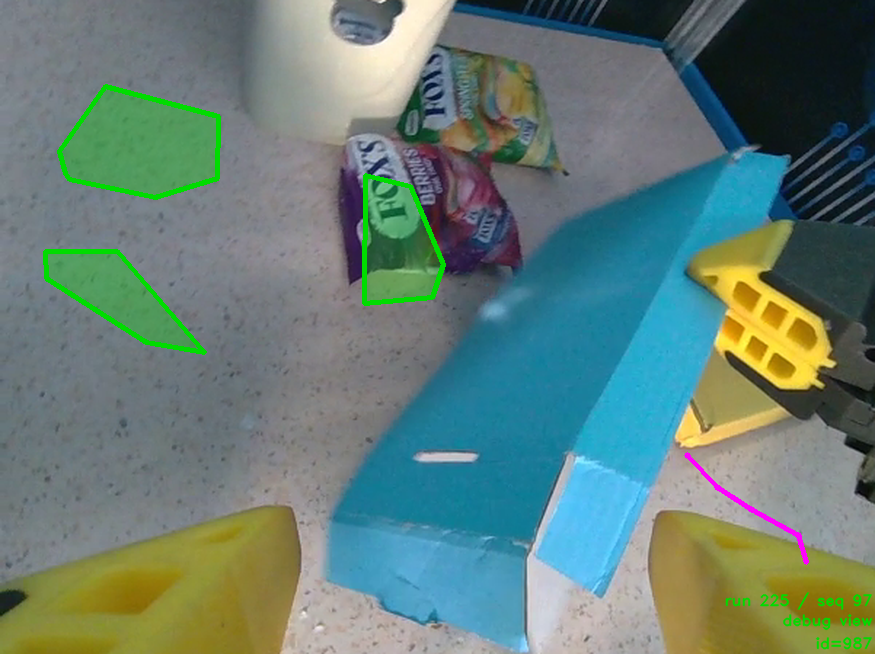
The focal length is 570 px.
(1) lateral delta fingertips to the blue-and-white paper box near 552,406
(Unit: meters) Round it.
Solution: right: 0.03
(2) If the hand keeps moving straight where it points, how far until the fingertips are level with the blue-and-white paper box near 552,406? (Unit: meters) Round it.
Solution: 0.11
